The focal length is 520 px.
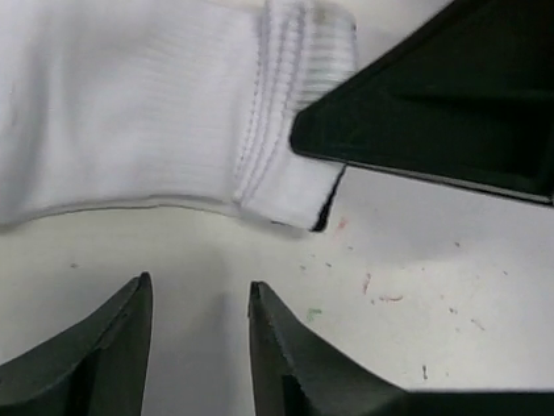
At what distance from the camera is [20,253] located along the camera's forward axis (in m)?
0.141

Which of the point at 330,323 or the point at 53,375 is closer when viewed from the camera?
the point at 53,375

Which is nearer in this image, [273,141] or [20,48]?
[20,48]

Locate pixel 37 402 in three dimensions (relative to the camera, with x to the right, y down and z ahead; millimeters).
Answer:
(-29, 23, 58)

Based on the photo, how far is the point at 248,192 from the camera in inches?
7.03

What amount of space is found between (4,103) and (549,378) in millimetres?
298

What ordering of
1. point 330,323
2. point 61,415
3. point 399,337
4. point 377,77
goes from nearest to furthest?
1. point 61,415
2. point 377,77
3. point 330,323
4. point 399,337

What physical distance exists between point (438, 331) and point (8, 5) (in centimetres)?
21.4

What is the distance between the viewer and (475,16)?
14.9cm

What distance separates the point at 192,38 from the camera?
0.175m

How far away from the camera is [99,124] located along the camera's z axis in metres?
0.154

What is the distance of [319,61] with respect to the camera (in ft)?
0.592

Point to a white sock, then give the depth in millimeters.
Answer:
(40, 69), 140 millimeters

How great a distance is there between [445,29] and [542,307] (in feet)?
0.666

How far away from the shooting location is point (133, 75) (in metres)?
0.162

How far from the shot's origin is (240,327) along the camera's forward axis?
18.2 cm

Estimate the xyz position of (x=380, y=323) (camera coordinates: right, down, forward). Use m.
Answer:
(0.044, 0.049, 0.222)

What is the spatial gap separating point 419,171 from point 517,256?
0.165 m
